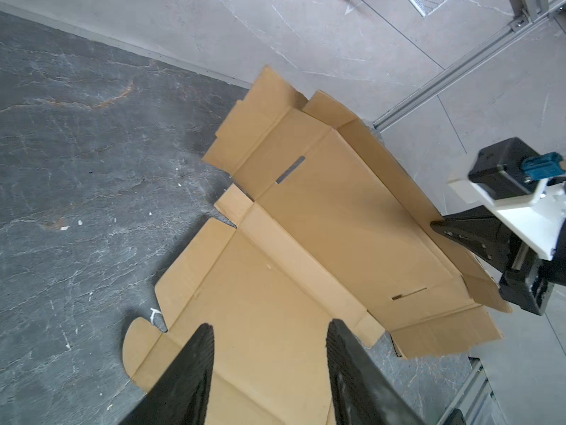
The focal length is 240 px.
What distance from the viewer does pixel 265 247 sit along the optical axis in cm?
39.6

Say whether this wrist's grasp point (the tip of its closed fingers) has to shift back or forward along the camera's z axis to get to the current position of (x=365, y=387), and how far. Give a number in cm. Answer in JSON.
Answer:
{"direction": "back", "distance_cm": 3.5}

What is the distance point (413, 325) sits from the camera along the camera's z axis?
456mm

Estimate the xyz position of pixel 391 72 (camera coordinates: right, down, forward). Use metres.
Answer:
(0.292, -0.355, 0.641)

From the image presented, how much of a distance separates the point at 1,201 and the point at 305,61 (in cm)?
54.1

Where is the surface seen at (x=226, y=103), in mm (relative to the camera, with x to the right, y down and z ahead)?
(-111, -198, 447)

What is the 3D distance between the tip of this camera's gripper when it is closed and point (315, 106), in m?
0.232

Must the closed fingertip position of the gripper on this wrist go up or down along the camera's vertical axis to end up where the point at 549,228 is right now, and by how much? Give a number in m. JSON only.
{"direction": "up", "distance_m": 0.035}

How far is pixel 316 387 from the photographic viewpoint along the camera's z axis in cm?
37.7

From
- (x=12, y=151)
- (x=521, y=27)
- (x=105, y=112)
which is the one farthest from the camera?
(x=521, y=27)

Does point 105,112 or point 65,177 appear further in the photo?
point 105,112

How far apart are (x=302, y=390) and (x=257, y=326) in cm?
11.2

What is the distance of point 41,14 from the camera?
30.2 cm

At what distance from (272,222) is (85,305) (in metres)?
0.255

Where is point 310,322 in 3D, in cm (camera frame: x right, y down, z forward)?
(4.5, 16.9, 40.8)

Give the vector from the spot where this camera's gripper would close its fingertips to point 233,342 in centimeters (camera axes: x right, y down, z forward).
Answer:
(-6.1, 11.4, 22.6)

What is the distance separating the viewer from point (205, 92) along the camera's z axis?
0.423m

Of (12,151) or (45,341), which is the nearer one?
(45,341)

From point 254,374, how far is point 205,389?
0.274 meters

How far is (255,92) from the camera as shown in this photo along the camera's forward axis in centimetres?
26.9

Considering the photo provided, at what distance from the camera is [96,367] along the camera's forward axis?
0.235 metres

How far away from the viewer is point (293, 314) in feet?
1.287

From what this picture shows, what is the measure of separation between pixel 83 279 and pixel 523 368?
0.967 metres

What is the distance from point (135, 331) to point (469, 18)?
0.846 m

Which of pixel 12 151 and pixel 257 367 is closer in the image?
pixel 12 151

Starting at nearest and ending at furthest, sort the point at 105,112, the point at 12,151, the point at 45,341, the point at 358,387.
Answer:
the point at 358,387, the point at 45,341, the point at 12,151, the point at 105,112

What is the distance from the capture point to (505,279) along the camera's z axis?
0.759ft
